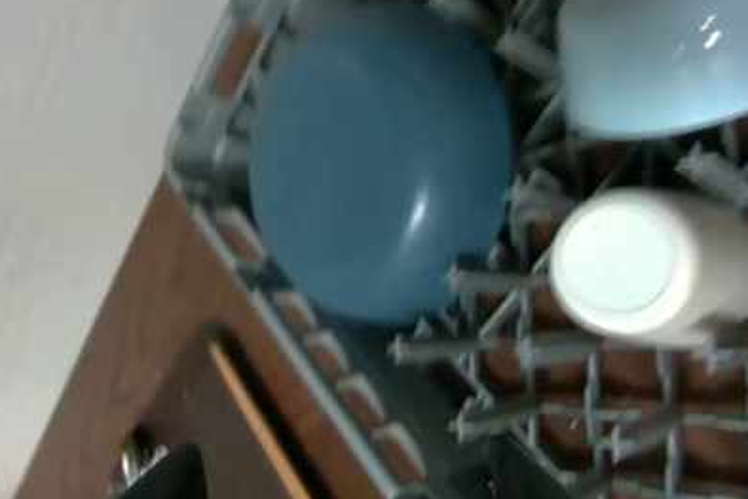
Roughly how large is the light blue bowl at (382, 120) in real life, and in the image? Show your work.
Actual size ≈ 17.8 cm
Edges: (381, 4), (381, 321)
Size in the image = 321 - 4 = 317 px
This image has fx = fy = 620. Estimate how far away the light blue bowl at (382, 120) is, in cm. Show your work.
Distance = focal length × actual size / size in the image = 620 × 17.8 / 317 = 34.8 cm
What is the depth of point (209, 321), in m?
0.61
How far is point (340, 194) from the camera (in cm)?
35.0
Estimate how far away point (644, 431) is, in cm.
30.0
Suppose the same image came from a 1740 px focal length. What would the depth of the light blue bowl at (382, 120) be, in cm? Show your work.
Distance = focal length × actual size / size in the image = 1740 × 17.8 / 317 = 97.7 cm
